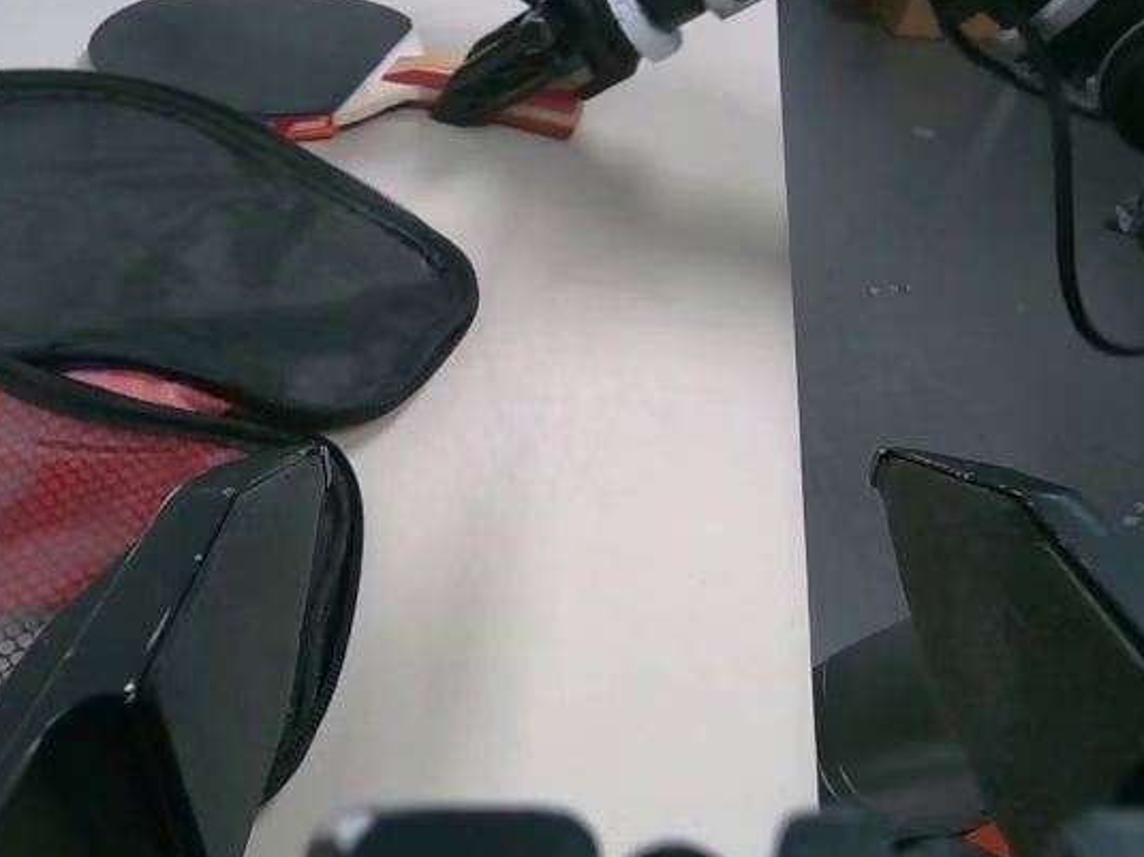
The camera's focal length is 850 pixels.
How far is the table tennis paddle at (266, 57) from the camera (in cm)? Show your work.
True size ~ 18.1 cm
Edge pixels: (98, 26), (439, 90)
Apparent size = sqrt((439 - 98)**2 + (90 - 26)**2) = 347 px
Depth = focal length * true size / apparent size = 850 * 18.1 / 347 = 44.3 cm
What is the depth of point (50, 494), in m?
0.22
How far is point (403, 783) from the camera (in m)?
0.20
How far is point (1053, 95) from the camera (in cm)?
29.6
